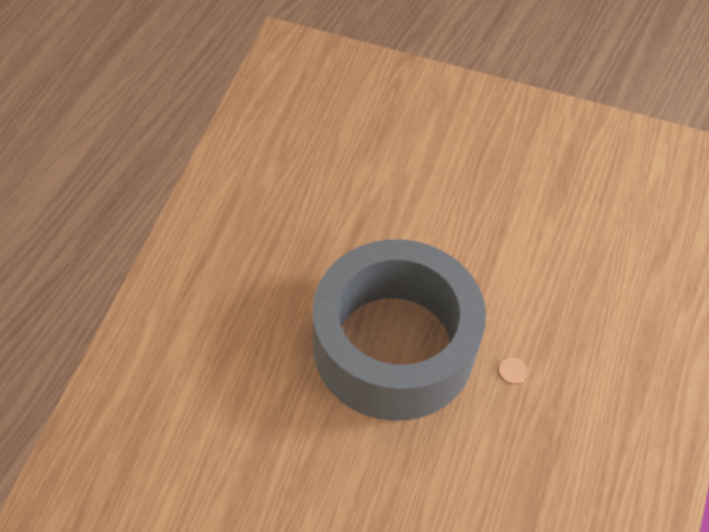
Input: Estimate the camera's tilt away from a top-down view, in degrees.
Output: 33°.
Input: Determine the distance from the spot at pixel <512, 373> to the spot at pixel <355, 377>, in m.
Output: 0.12 meters.
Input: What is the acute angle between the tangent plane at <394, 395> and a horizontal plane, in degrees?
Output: 89°.
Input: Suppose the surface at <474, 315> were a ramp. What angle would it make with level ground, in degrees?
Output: 0°.
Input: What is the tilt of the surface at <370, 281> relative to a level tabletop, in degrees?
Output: 90°.
